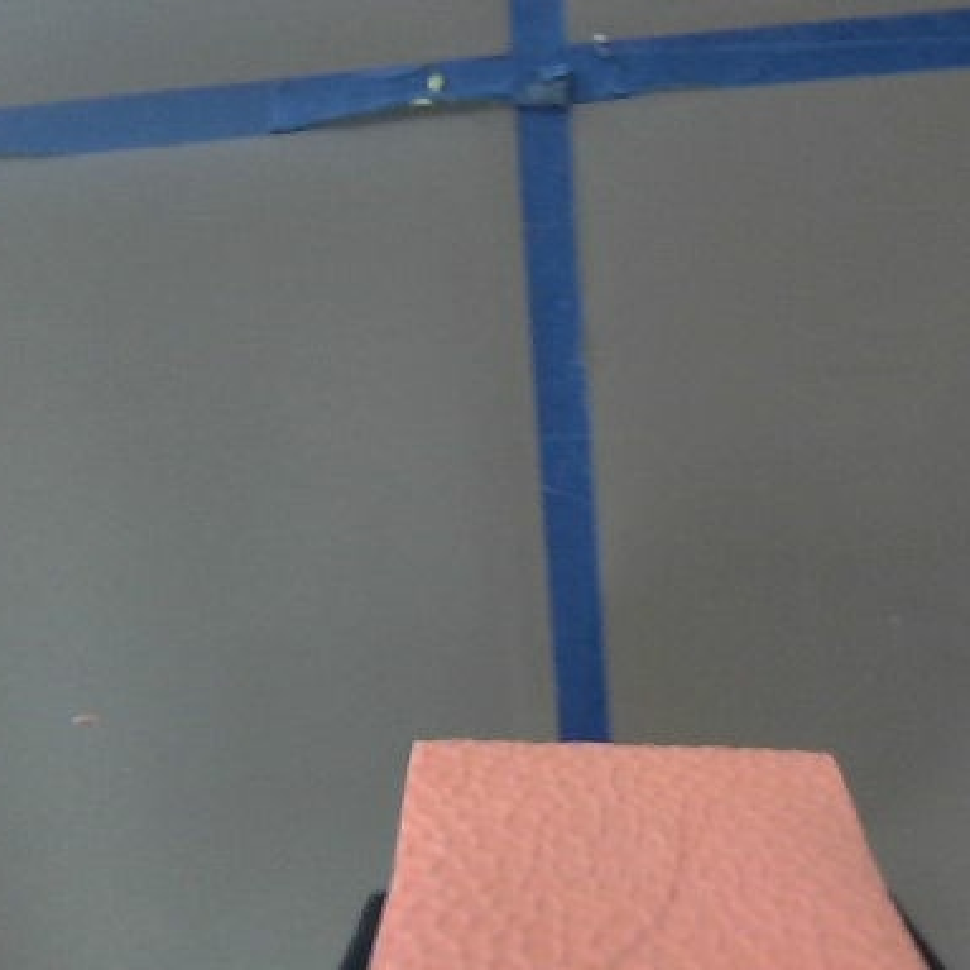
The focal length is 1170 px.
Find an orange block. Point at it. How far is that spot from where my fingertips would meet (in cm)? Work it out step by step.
Where the fingertips would meet: at (625, 951), depth ≈ 16.0 cm
Orange block: at (637, 940), depth ≈ 13.2 cm
Forward = object depth - fingertip depth = 13.2 - 16.0 = -2.8 cm
Right of the fingertips ≈ -0.1 cm
Down from the fingertips ≈ -1.2 cm
Total distance = sqrt(forward^2 + right^2 + down^2) = sqrt((-2.8)^2 + (-0.1)^2 + (-1.2)^2) = 3.0 cm
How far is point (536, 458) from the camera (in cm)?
21.9
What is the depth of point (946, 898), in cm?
21.9
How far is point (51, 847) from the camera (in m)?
0.237
